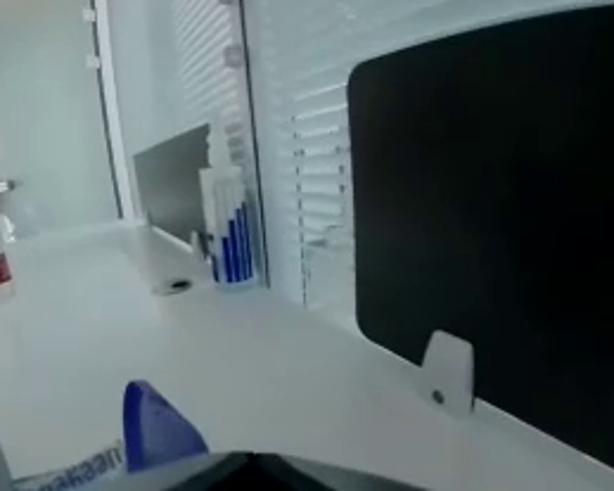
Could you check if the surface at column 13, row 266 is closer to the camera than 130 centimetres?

yes

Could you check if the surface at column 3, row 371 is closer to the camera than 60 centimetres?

yes

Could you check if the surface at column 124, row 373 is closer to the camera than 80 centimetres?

yes

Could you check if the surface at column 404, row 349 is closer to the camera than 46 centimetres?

yes

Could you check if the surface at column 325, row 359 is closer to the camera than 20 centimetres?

no

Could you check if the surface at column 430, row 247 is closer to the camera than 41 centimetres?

yes

